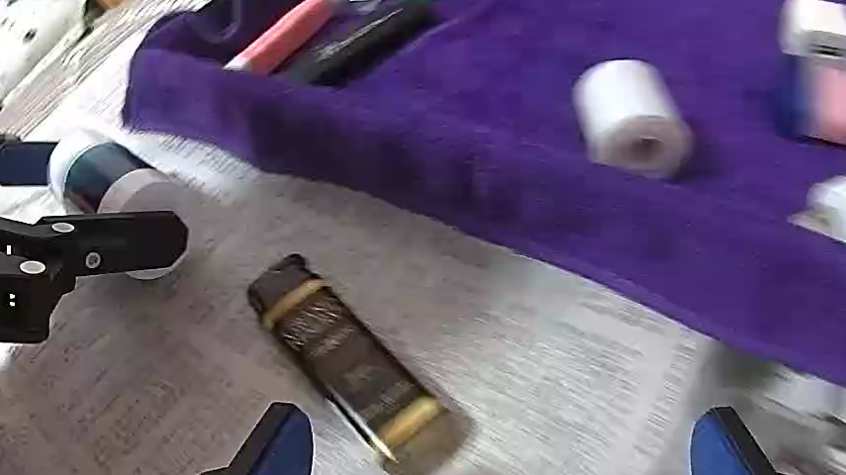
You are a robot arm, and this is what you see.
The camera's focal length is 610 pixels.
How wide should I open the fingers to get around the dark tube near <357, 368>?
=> A gripper closing on the dark tube near <357, 368> needs an opening of about 0.02 m.
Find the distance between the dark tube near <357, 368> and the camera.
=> Along the camera's viewing axis, the dark tube near <357, 368> is 0.16 m out.
